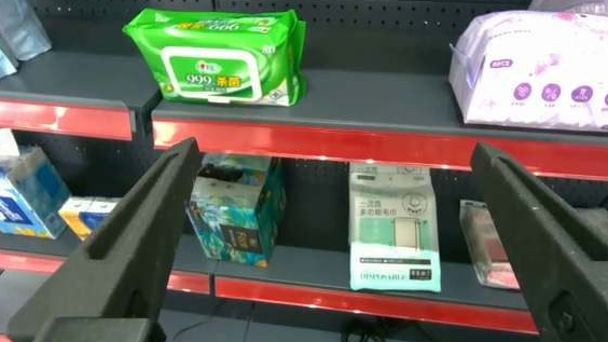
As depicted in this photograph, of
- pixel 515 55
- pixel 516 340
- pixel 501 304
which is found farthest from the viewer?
pixel 516 340

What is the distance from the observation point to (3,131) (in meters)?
0.680

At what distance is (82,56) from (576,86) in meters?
0.664

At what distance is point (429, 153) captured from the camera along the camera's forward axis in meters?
0.413

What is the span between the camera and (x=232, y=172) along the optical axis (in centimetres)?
65.2

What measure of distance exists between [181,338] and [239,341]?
16.1 cm

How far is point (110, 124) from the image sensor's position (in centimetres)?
44.4

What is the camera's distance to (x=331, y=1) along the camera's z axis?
1.977 feet

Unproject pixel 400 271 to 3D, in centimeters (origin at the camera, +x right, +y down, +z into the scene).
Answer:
(18.5, 19.2, 67.5)

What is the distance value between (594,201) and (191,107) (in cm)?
89.9

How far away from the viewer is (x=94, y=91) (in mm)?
460

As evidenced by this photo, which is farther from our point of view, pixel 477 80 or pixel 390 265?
pixel 390 265

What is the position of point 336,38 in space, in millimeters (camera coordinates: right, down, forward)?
(57, -228, 605)

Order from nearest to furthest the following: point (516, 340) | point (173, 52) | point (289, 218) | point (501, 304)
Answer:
1. point (173, 52)
2. point (501, 304)
3. point (289, 218)
4. point (516, 340)

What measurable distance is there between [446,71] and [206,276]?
1.869ft

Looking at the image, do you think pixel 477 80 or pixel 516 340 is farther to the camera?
pixel 516 340

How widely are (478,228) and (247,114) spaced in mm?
563

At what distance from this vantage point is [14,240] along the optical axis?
78.7cm

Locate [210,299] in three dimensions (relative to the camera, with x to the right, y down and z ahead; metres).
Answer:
(-0.268, 0.370, 1.027)

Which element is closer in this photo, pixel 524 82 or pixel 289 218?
pixel 524 82

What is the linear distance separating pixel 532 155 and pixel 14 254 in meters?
0.972

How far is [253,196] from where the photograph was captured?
614mm

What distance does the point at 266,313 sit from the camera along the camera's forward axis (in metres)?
0.994
